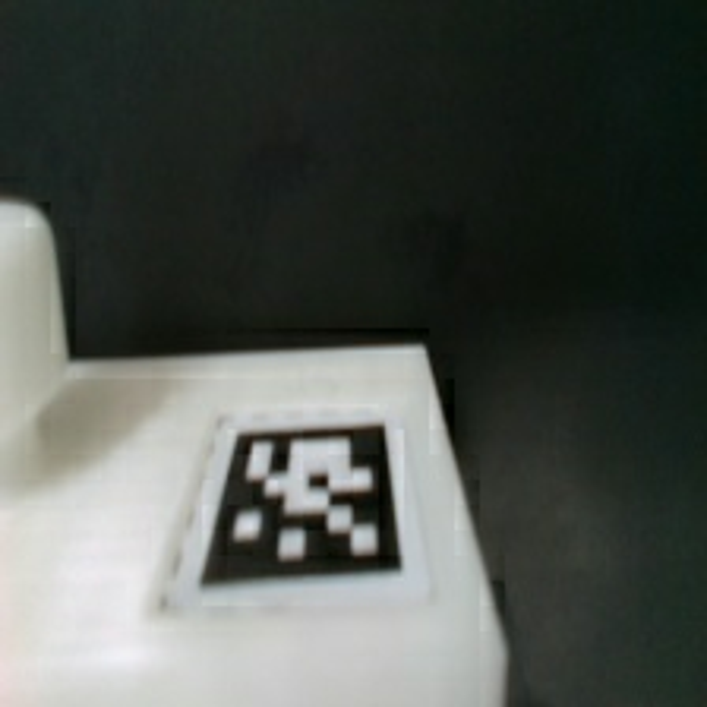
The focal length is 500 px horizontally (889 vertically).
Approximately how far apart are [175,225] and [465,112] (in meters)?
0.049

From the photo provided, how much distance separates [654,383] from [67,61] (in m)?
0.105

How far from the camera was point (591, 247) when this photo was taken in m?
0.086

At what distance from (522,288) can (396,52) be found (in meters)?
0.032

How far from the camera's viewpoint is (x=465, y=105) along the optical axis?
0.082 meters

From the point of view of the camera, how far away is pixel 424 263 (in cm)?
8.6

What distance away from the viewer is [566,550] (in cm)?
9.7

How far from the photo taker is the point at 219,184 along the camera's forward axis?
83mm

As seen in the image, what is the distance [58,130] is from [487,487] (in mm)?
81

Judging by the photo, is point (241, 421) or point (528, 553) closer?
point (241, 421)

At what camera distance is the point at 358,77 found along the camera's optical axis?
80mm

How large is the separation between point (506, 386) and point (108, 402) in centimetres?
6.6

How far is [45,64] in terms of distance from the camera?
0.079 meters

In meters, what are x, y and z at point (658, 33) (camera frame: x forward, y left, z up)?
(0.081, -0.048, 0.029)

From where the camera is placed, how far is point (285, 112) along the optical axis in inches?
3.19

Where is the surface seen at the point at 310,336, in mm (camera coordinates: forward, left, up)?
(88, 8, 1)

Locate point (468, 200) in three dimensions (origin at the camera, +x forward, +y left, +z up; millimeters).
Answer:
(84, -19, 14)

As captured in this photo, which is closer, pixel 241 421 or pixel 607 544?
pixel 241 421

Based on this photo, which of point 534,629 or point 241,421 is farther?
point 534,629

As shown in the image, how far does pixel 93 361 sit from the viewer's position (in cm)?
8.7

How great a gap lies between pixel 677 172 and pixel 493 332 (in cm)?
3.4
